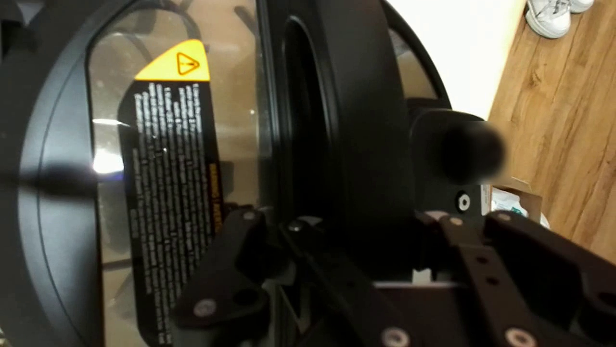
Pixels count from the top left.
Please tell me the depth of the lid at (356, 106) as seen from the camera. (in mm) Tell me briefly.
That's 128 mm.

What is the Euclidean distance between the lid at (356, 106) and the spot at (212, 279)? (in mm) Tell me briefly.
They're about 75 mm apart.

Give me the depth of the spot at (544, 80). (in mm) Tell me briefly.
It's about 1155 mm away.

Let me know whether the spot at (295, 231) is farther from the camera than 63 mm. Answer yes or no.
yes

